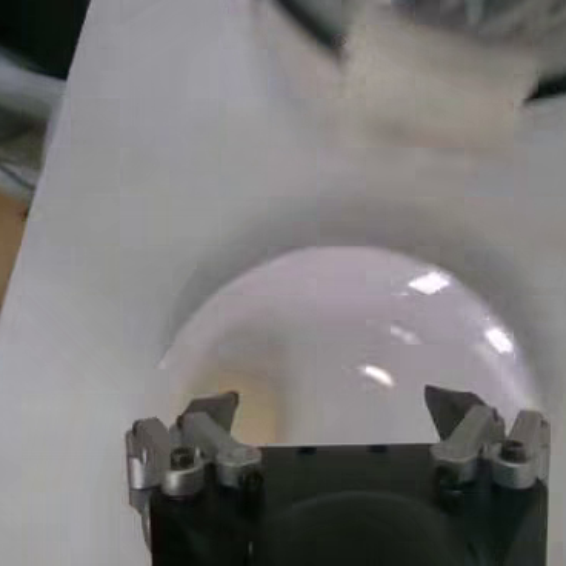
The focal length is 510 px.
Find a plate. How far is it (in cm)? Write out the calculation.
Pixel: (348, 332)
Edges: (169, 348), (514, 342)
Span in the image = sqrt((514 - 169)**2 + (348 - 342)**2) = 345 px
True span ~ 27.0 cm
Distance = focal length * true span / span in the image = 510 * 27.0 / 345 = 39.9 cm
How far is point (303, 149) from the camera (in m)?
0.420
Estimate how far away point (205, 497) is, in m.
0.142
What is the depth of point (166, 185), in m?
0.417
